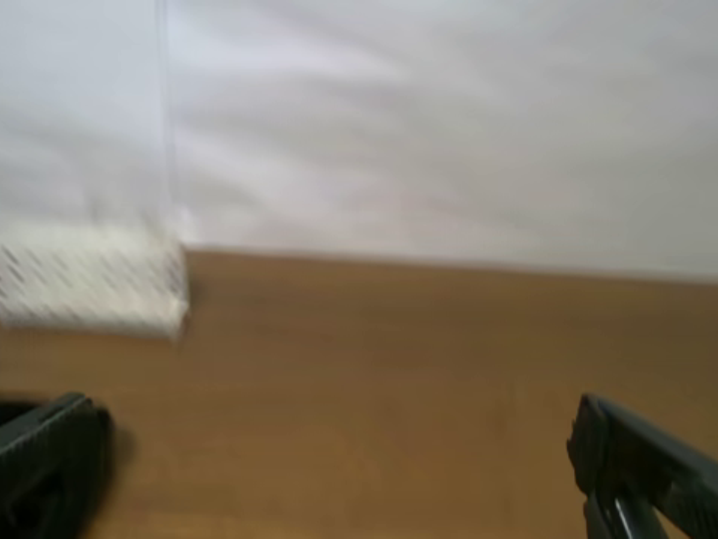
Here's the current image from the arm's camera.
farther from camera (pixel 679,485 vs pixel 54,80): pixel 54,80
d(pixel 452,153, pixel 715,27): 29 cm
distance from camera to pixel 388,268: 63 cm
pixel 452,153 depth estimate: 58 cm
distant one of pixel 588,253, pixel 715,27: pixel 588,253
pixel 388,440 z-depth: 38 cm
